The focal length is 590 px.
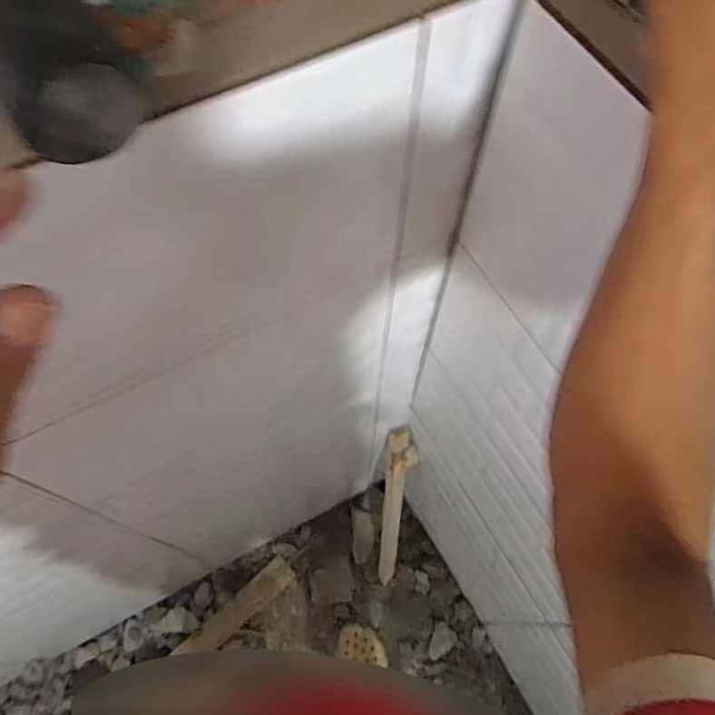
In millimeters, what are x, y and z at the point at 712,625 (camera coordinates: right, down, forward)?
(166, 125, 277)

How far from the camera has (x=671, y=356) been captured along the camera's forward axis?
0.889ft

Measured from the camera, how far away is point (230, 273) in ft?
1.569

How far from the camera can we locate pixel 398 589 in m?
1.439

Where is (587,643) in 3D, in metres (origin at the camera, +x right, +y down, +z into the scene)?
(0.112, 0.140, 0.290)

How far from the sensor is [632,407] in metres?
0.285

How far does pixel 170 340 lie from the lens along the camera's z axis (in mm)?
495

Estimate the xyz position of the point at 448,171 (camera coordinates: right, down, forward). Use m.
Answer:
(0.076, -0.155, 0.494)

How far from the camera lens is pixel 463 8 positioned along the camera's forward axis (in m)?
0.354

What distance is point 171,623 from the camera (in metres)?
1.376

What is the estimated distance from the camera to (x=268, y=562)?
1467 millimetres

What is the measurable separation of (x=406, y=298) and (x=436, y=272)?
4.4cm

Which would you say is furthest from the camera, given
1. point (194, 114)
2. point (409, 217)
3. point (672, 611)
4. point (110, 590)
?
point (110, 590)

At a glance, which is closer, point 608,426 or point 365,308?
point 608,426

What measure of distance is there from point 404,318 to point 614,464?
0.436 metres

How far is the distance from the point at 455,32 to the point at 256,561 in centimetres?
134.3

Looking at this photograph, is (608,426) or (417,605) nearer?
(608,426)

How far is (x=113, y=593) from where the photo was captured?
4.371 ft

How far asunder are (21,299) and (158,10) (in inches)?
6.99

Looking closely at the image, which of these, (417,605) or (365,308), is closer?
(365,308)

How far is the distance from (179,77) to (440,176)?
250 mm

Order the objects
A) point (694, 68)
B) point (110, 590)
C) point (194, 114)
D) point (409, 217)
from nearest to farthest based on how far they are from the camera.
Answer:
point (694, 68) < point (194, 114) < point (409, 217) < point (110, 590)

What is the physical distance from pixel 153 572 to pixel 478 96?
1.315 m
